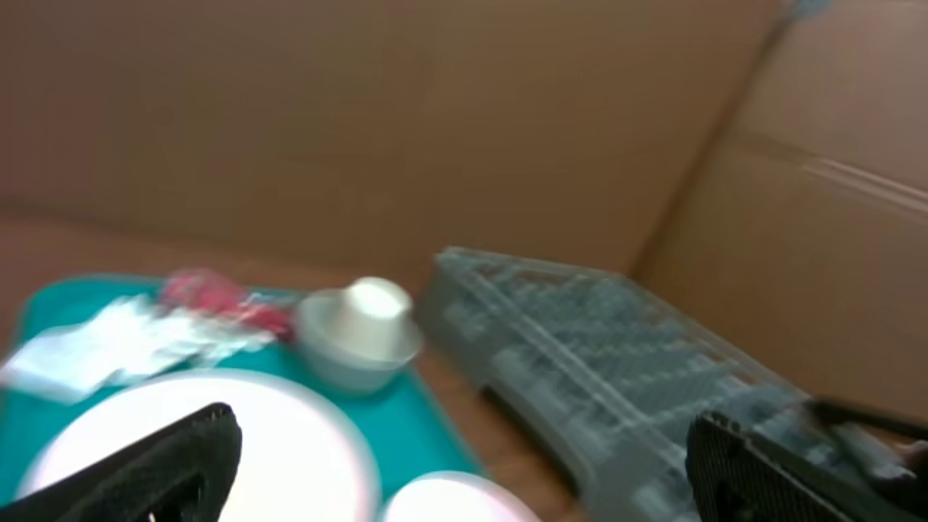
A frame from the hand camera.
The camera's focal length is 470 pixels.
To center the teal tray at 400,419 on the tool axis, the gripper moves 5.9 cm to the left and 24.3 cm down.
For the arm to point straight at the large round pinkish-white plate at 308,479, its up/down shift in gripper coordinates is 20.8 cm down.
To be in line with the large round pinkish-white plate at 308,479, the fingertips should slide 11.0 cm to the left.
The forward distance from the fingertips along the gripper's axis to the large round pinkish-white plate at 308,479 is 15.7 cm.
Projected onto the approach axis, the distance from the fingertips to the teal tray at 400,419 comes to 25.0 cm.
